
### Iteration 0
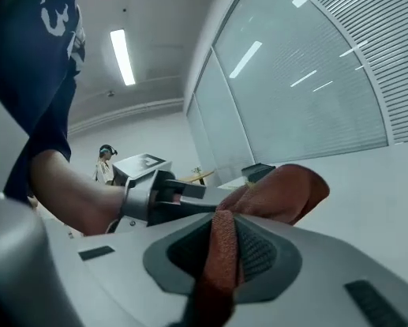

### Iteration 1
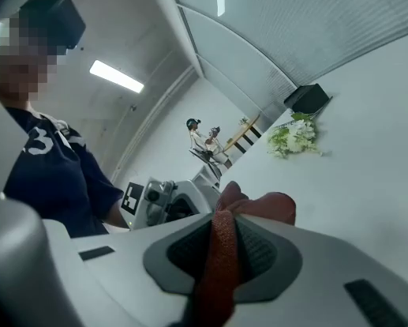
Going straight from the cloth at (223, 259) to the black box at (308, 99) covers 51.6 centimetres.
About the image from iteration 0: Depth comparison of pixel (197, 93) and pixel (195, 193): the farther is pixel (197, 93).
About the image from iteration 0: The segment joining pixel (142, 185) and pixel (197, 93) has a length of 233.9 centimetres.
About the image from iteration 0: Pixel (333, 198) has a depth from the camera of 20.1 centimetres.
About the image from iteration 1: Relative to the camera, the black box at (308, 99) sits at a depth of 29.7 centimetres.
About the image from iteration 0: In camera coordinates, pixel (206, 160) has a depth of 267.6 centimetres.
